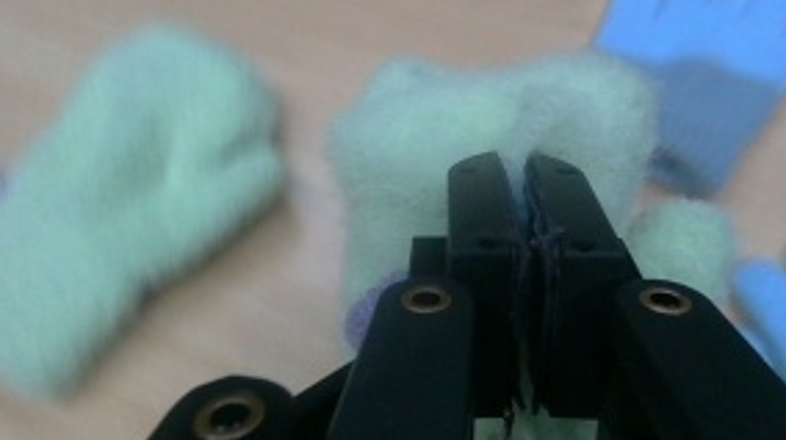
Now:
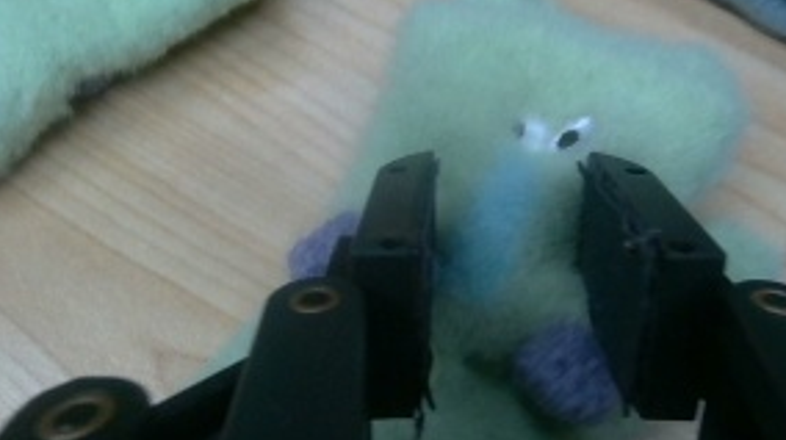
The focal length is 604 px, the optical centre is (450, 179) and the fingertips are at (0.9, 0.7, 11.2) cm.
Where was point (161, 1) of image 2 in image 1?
[204, 217]
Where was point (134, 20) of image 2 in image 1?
[184, 234]
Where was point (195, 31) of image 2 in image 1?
[229, 236]
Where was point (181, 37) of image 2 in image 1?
[219, 240]
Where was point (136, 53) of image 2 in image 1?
[188, 260]
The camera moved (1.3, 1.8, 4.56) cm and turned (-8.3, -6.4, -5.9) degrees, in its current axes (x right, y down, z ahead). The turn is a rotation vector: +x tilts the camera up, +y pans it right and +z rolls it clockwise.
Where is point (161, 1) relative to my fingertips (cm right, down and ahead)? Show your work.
Match in image 1: (204, 217)
Lens distortion: small
With the camera's turn undone = (204, 217) rotated by (8.3, 6.4, 5.9) degrees = (281, 108)
Parallax in x = 281 - 161 = 120 px
Pixels from centre = 281 - 450 = -169 px
Depth = (focal length * move right - pixels from centre * move ahead) / parallax = (604 * 1.3 - (-169) * 4.56) / 120 = (785.2 - (-770.64)) / 120 = 1555.84 / 120 = 13.0 cm
Right of the camera = (x - centre x) * depth / focal length = (161 - 450) * 13.0 / 604 = -6.2 cm
Down from the camera = (y - centre y) * depth / focal length = (1 - 179) * 13.0 / 604 = -3.8 cm
Offset = (right, down, depth) - fingertips = (-6.2, -3.8, 13.0) - (0.9, 0.7, 11.2) = (-7.1, -4.5, 1.8) cm
Between the fingers? no
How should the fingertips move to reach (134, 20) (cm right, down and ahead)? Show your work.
Match in image 1: (184, 234)
Lens distortion: small
With the camera's turn undone = (184, 234) rotated by (8.3, 6.4, 5.9) degrees = (261, 123)
Parallax in x = 261 - 134 = 127 px
Pixels from centre = 261 - 450 = -189 px
Depth = (focal length * move right - pixels from centre * move ahead) / parallax = (604 * 1.3 - (-189) * 4.56) / 127 = (785.2 - (-861.84)) / 127 = 1647.04 / 127 = 13.0 cm
Right of the camera = (x - centre x) * depth / focal length = (134 - 450) * 13.0 / 604 = -6.8 cm
Down from the camera = (y - centre y) * depth / focal length = (20 - 179) * 13.0 / 604 = -3.4 cm
Offset = (right, down, depth) - fingertips = (-6.8, -3.4, 13.0) - (0.9, 0.7, 11.2) = (-7.7, -4.1, 1.8) cm
Between the fingers? no
